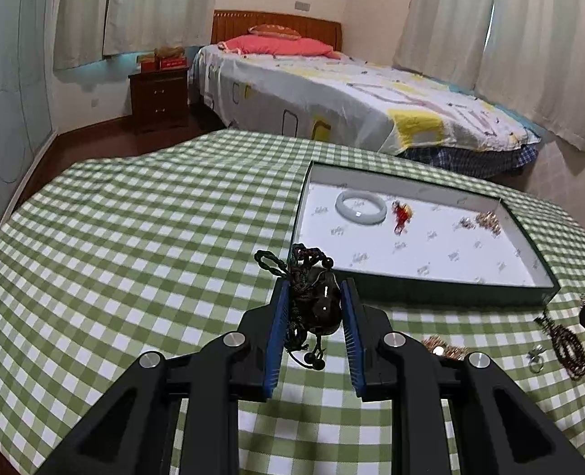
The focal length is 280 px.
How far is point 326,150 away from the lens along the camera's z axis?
55.4cm

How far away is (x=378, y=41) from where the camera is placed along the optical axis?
1993 millimetres

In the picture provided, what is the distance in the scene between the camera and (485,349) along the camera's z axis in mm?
202

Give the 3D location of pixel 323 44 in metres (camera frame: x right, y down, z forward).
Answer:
(0.231, -1.602, 1.917)

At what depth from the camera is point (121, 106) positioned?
1843 mm

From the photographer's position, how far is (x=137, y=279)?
0.789 feet

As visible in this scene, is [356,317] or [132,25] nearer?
[356,317]

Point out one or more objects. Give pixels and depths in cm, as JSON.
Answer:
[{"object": "dark corded pendant", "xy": [316, 302], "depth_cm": 11.3}]

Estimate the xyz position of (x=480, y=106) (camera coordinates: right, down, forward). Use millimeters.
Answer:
(1056, -734, 1185)

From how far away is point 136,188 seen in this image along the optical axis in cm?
35.8

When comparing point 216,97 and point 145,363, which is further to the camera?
point 216,97

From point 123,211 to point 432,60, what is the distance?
2132 mm

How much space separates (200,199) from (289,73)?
72.2 centimetres

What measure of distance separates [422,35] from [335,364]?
2271 millimetres

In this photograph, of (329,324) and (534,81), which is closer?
(329,324)

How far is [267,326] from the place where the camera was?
85mm

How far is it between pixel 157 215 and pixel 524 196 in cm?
76.8

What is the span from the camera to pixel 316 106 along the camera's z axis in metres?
0.75
